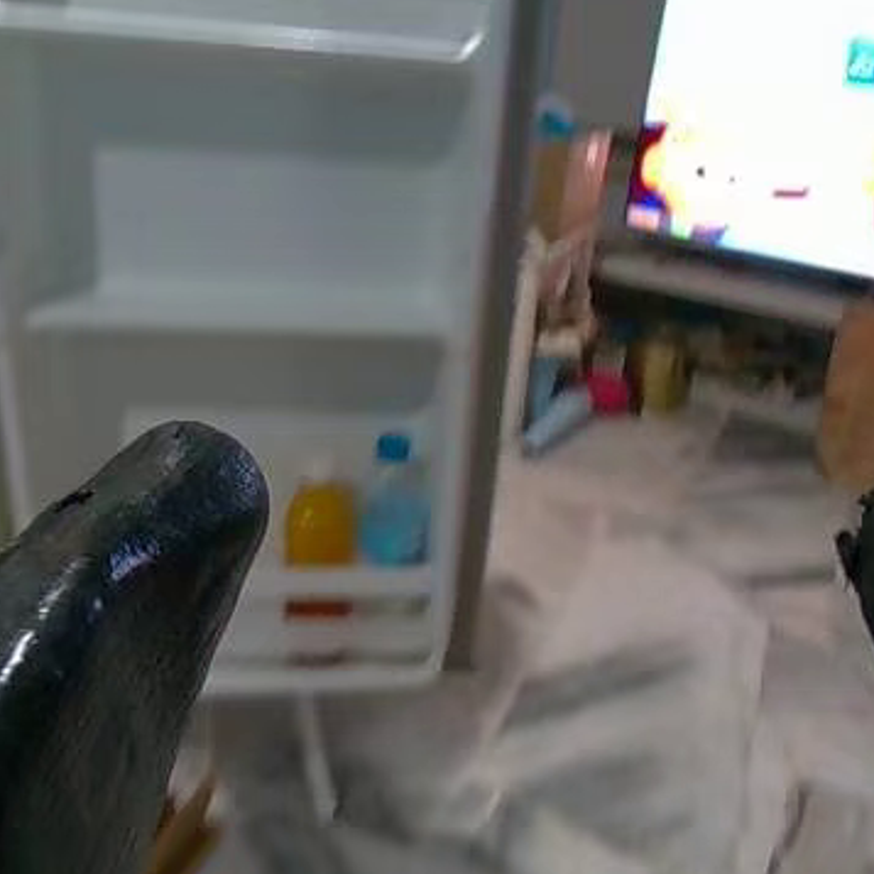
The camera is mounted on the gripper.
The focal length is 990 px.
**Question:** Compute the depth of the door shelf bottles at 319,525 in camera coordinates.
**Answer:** 85.1 cm.

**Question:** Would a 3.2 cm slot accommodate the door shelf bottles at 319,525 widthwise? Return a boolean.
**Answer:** False

